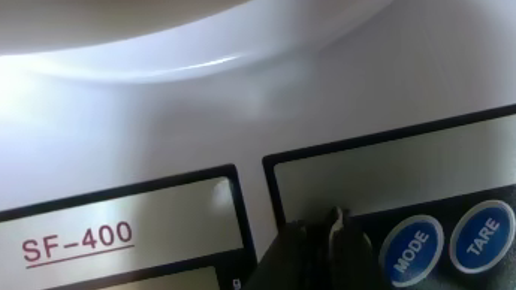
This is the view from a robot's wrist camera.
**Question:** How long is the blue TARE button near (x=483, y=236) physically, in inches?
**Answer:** Roughly 0.6 in.

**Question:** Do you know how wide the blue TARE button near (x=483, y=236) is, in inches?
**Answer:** Roughly 0.4 in.

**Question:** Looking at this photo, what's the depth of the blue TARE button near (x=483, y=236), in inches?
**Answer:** Roughly 3.7 in.

